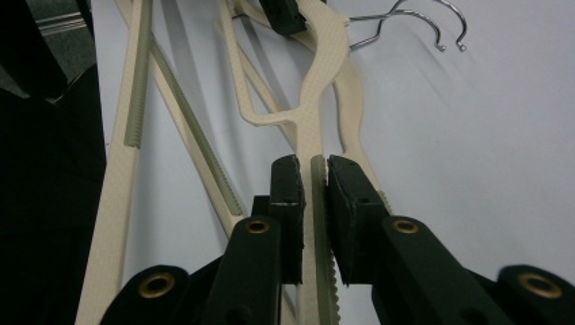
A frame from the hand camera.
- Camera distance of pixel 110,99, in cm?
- About 19.3 centimetres
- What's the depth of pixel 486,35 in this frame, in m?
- About 0.225 metres
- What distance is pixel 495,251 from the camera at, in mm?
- About 153 millimetres
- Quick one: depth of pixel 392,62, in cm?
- About 21.1 centimetres
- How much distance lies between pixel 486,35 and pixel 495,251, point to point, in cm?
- About 16.7 centimetres
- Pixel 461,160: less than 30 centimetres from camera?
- Yes
